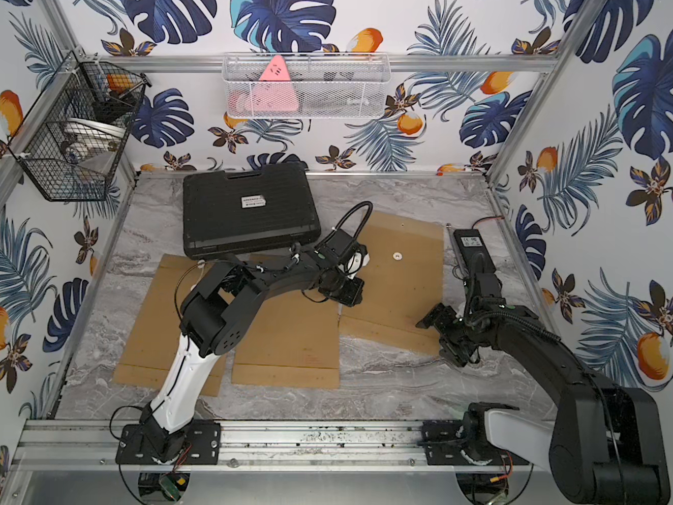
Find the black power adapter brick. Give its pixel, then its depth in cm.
(472, 243), 104.4 cm
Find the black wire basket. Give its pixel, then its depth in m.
(67, 144), 0.853 m
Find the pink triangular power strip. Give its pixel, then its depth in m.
(274, 91), 0.931 m
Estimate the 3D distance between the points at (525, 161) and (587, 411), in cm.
86.2
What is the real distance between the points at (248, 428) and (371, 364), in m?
0.301
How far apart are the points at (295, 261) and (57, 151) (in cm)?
58.8
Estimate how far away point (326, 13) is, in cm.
87.0
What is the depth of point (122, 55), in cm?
95.9
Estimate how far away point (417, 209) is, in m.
1.156
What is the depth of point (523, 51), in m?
0.951
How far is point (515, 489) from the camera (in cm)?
72.0
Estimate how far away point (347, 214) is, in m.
0.810
